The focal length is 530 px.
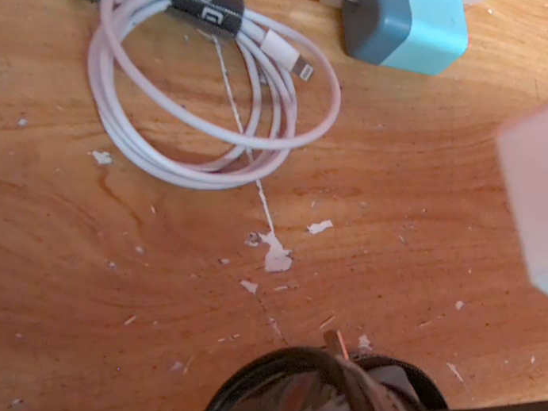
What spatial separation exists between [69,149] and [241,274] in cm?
5.8

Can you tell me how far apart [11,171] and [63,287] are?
0.103ft

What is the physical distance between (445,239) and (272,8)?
10.5cm

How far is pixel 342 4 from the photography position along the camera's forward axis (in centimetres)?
21.9

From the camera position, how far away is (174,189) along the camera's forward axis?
175 millimetres

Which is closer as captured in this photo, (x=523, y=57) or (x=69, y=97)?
(x=69, y=97)

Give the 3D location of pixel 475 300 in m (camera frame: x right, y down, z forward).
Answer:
(0.085, 0.036, 0.210)

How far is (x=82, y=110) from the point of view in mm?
173

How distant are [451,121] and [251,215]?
0.11 metres

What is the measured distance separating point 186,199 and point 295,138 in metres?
0.04

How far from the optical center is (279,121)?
0.20m

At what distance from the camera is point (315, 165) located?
0.20m

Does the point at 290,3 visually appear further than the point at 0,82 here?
Yes

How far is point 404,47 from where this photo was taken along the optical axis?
0.697ft

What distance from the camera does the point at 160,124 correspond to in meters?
0.18

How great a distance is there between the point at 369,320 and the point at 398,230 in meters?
0.04

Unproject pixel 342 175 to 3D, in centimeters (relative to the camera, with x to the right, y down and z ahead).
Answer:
(2.7, -1.0, 20.3)

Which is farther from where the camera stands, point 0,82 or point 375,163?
point 375,163

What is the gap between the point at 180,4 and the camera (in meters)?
0.18

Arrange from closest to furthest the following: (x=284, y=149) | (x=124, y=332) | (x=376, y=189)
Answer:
(x=124, y=332) → (x=284, y=149) → (x=376, y=189)

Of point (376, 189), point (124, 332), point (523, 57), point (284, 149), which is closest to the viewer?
point (124, 332)

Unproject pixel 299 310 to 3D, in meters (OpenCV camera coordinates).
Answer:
(0.009, 0.033, 0.178)

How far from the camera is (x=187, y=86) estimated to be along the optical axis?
0.19m
